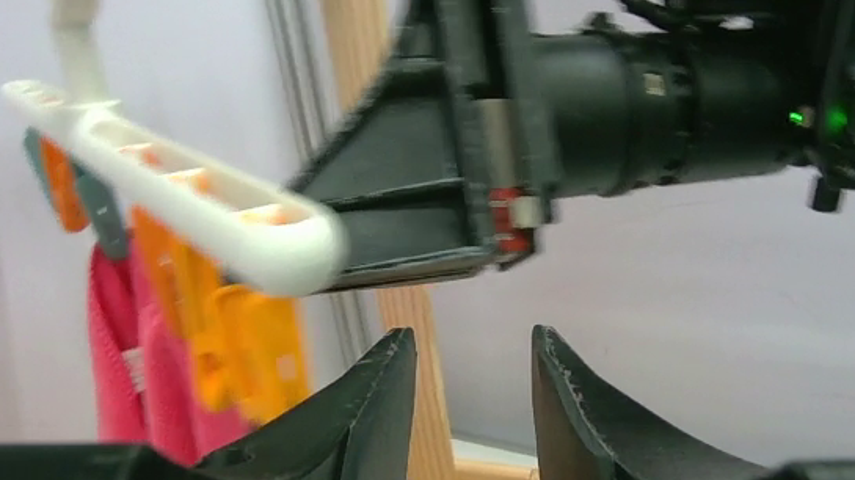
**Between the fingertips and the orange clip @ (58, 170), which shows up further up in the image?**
The orange clip @ (58, 170) is further up in the image.

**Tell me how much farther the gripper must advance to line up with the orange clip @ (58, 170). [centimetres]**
Around 14.3 cm forward.

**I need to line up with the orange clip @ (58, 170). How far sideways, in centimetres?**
Approximately 20.2 cm left.

